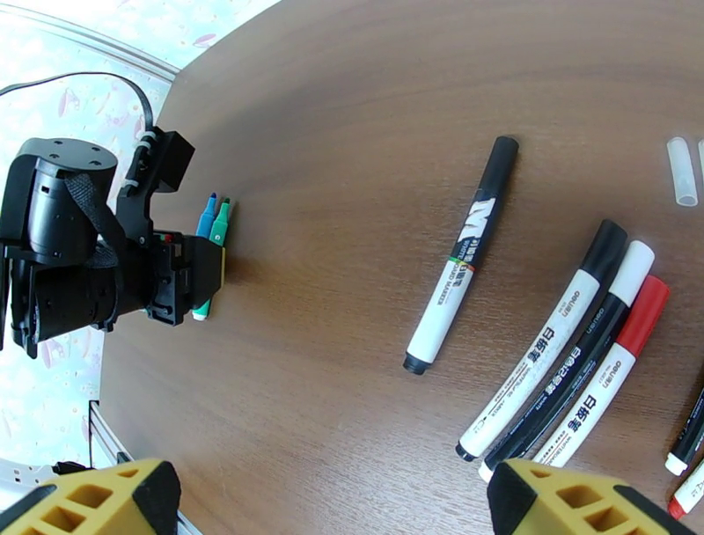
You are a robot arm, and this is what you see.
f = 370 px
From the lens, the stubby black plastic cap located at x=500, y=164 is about eighteen centimetres away.
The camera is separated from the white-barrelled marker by nineteen centimetres.
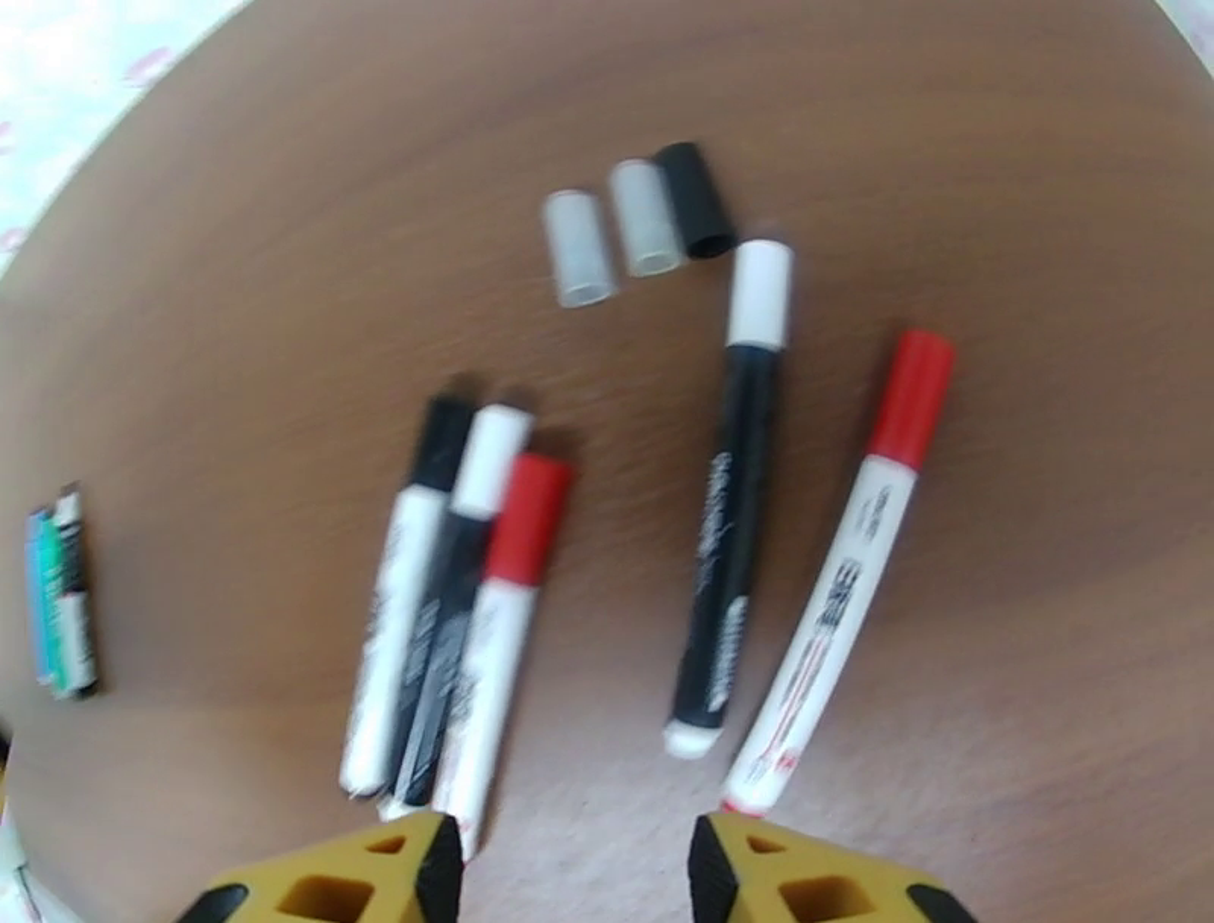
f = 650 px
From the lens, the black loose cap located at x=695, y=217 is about seventeen centimetres away.
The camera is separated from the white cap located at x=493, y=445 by nineteen centimetres.
